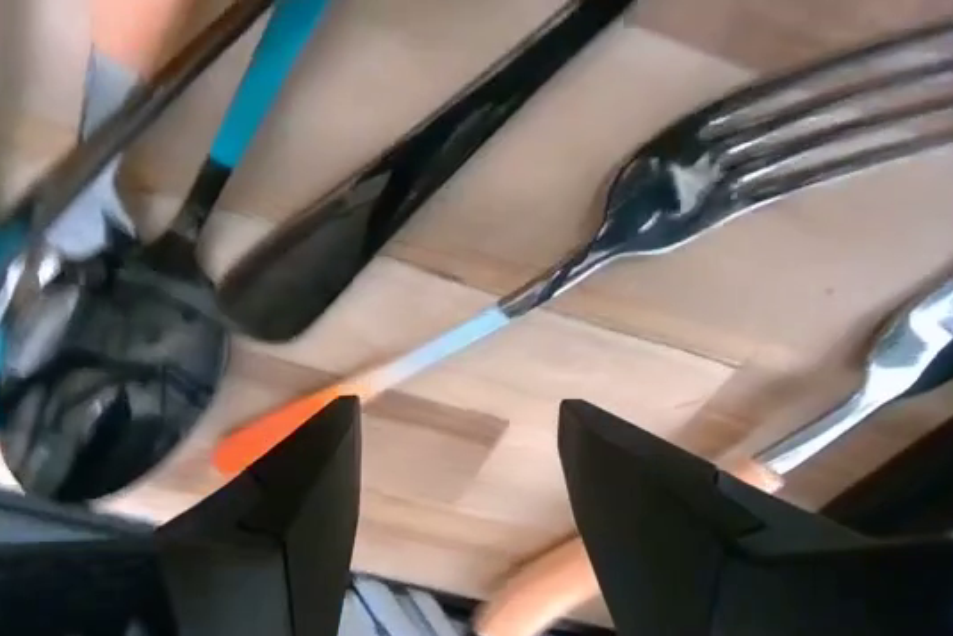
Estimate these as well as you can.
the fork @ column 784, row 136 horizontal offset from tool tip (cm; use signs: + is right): 4.6
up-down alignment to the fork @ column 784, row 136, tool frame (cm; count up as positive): 5.1
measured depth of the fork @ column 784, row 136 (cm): 9.0
